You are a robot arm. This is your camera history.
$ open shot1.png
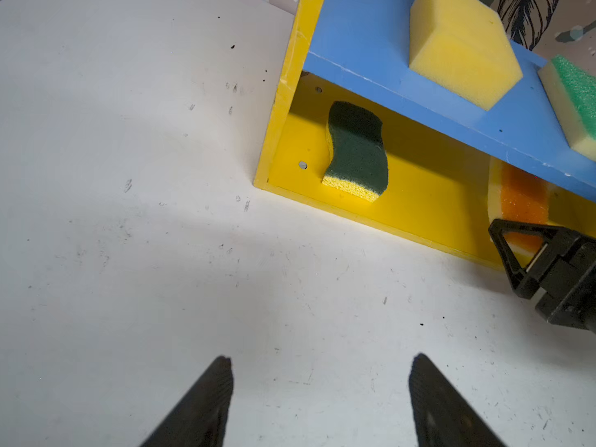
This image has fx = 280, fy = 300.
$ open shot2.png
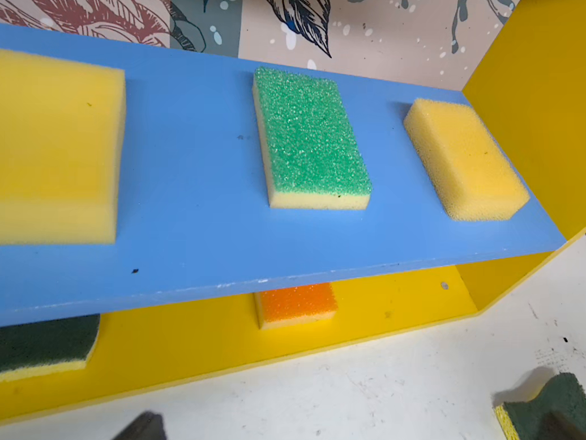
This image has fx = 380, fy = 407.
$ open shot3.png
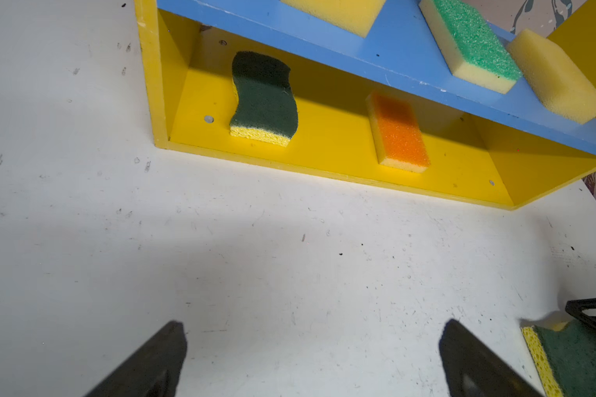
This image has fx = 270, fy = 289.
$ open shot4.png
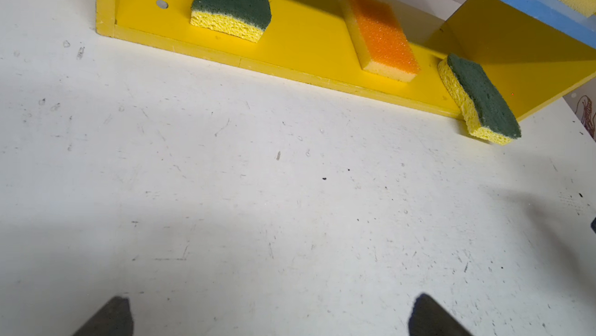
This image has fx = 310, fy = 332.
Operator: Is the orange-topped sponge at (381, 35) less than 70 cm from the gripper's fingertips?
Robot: Yes
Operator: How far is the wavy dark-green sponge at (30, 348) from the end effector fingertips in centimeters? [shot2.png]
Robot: 25.6
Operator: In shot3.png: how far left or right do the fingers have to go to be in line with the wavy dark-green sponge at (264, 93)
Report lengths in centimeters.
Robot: left 4.8
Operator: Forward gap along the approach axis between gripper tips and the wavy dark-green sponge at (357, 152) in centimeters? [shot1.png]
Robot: 23.0
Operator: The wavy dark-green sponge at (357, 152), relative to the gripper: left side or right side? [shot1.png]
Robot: right
